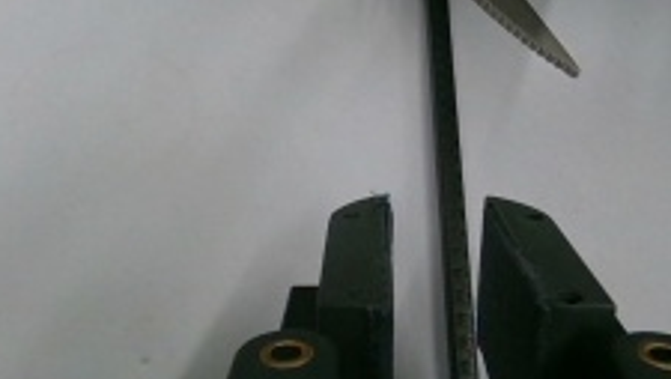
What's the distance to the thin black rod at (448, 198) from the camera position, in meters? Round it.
0.14

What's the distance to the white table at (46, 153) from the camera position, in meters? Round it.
0.14

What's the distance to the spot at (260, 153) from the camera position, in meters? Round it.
0.15

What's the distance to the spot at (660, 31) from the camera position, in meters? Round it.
0.19

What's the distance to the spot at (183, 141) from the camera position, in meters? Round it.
0.15

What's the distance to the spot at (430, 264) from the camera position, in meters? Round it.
0.14

